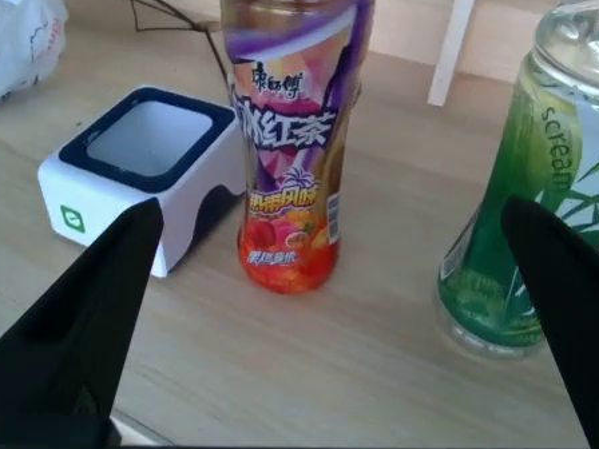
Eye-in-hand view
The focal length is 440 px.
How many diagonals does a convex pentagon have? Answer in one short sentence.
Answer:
A convex pentagon has five diagonals.
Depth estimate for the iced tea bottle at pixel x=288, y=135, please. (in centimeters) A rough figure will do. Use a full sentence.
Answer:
The iced tea bottle at pixel x=288, y=135 appears at a camera distance of 19 centimeters.
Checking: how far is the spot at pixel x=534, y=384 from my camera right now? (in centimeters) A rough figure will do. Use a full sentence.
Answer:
Measured from the camera, the spot at pixel x=534, y=384 is 23 centimeters away.
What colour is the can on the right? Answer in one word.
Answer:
Green
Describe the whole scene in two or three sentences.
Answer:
Several items stand on a light wood-coloured surface, including a boxy white device with a dark-rimmed opening, a drink bottle with a colourful label and a tall can. Part of a white plastic bag shows at the upper left, with a dark cable nearby. Two black gripper fingers reach in from the left and right edges.
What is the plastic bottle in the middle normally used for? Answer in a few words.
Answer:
Holding a drink
